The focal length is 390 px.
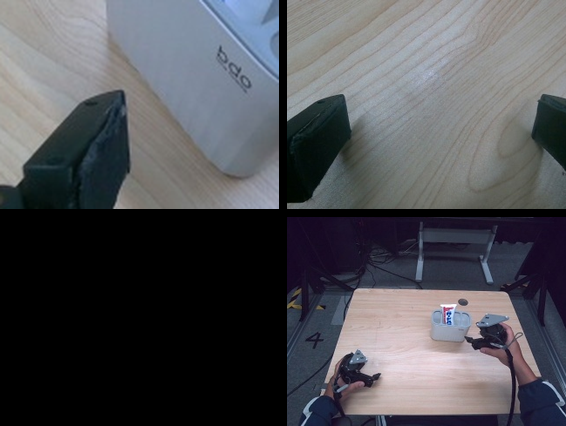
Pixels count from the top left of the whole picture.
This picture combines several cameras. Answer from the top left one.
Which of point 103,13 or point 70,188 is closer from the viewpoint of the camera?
point 70,188

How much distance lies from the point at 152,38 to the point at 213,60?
0.05m

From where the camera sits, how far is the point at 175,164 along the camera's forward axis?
233 mm

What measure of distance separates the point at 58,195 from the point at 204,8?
4.08 inches

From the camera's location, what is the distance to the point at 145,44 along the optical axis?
22.0 centimetres

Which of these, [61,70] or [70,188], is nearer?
[70,188]

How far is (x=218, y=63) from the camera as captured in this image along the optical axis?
16.3 centimetres

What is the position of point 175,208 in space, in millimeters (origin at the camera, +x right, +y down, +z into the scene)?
(21, 58, 222)

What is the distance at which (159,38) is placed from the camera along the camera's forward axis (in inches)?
7.92

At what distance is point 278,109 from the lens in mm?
149

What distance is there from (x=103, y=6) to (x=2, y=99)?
0.09 metres

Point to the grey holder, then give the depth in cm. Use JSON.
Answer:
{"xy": [197, 40], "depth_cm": 16.8}

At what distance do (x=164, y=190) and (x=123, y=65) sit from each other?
85 mm

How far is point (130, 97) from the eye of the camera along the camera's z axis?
0.25m

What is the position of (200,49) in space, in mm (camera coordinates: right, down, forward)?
(27, -24, 170)

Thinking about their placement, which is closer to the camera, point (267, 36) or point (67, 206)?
point (67, 206)

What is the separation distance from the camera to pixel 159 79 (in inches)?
9.10

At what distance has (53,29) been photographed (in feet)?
0.89
